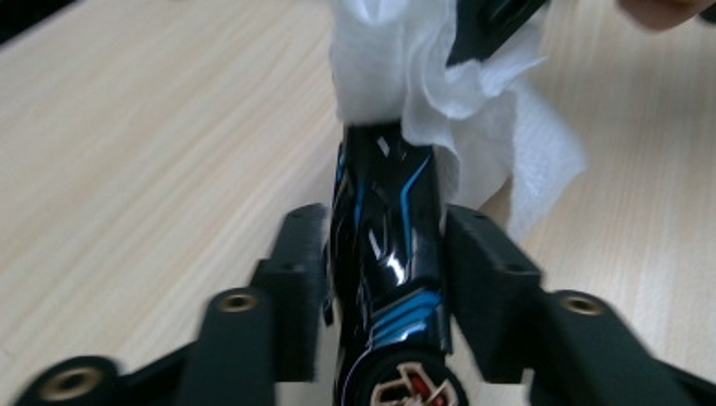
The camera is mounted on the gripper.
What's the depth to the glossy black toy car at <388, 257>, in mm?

roughly 88 millimeters

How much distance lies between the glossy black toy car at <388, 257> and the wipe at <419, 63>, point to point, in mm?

roughly 49 millimeters

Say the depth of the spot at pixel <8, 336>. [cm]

roughly 16 centimeters

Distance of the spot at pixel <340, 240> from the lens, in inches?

roughly 4 inches

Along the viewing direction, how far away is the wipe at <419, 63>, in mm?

roughly 101 millimeters

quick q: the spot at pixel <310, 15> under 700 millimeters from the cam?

yep

